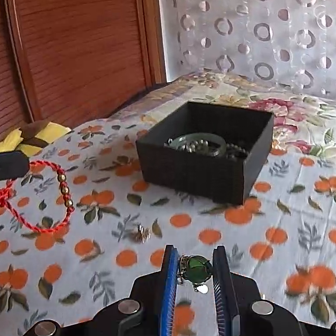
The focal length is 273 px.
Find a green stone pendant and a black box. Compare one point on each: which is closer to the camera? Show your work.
Green stone pendant: at (196, 271), depth ≈ 11.2 cm
Black box: at (205, 159), depth ≈ 26.2 cm
Depths: 11.2 < 26.2
Closer to the camera: green stone pendant
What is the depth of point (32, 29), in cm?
70.4
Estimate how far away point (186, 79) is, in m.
1.392
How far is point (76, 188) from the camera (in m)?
0.330
